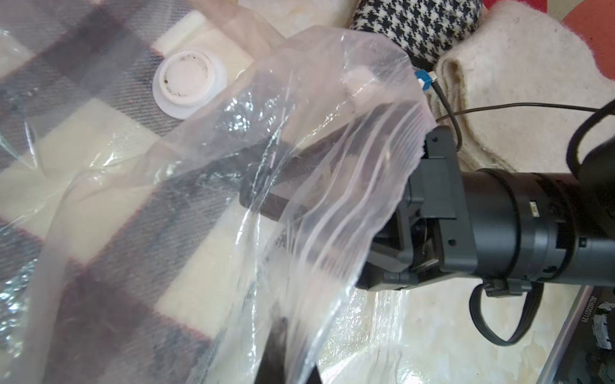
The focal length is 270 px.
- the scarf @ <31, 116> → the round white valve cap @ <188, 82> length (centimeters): 9.2
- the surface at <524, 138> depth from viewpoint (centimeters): 33.6
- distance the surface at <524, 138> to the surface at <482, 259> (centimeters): 27.5
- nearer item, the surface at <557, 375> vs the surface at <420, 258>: surface at <420, 258>
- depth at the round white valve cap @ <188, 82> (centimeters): 18.0
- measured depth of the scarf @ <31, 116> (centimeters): 14.7
